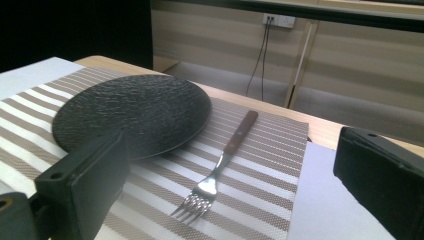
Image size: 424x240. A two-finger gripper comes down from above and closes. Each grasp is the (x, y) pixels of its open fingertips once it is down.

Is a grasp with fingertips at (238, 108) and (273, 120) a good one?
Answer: No

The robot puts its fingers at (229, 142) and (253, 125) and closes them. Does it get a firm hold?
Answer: No

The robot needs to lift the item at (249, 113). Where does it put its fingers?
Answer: [[230, 128], [254, 137]]

